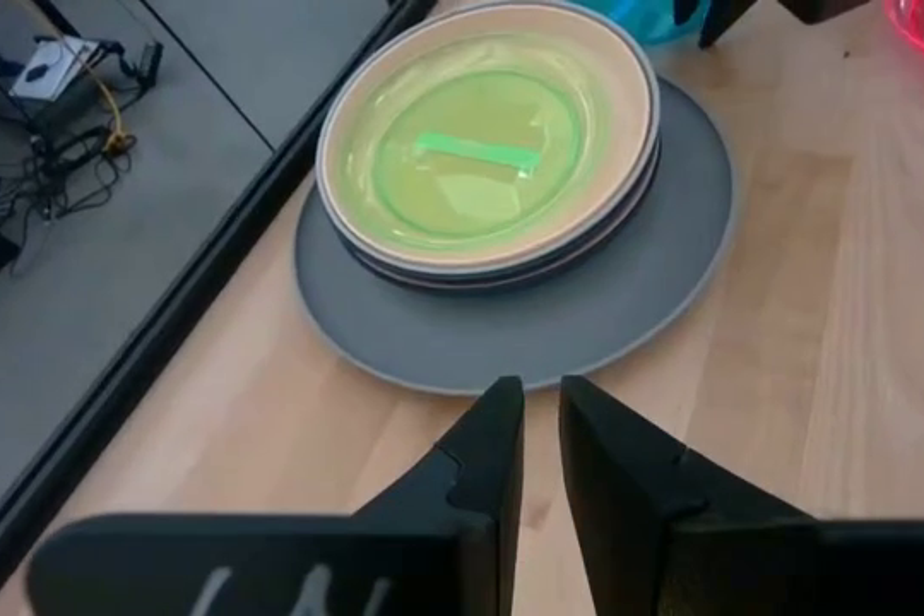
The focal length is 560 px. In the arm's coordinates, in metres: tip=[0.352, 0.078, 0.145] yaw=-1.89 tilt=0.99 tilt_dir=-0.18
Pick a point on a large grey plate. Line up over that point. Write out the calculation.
Large grey plate: at (543, 332)
Going straight down, the gripper lands at: (587, 570)
Gap right in the picture ≈ -0.011 m
Gap up in the picture ≈ 0.110 m
Picture right, in the arm's axes = (cos(yaw), sin(yaw)) = (cos(-1.89), sin(-1.89)) = (-0.314, -0.949)
Picture up, in the arm's axes = (-sin(yaw), cos(yaw)) = (0.949, -0.314)
Move = gap right × picture right + gap up × picture up = -0.011 × (-0.314, -0.949) + 0.110 × (0.949, -0.314) = (0.108, -0.024) m
Target = tip + move = (0.352, 0.078) + (0.108, -0.024) = (0.460, 0.054) m
Length of the move = √(0.108² + (-0.024)²) = 0.111 m
Already lined up (within 0.02 m)? 0.111 ≥ 0.02, so no
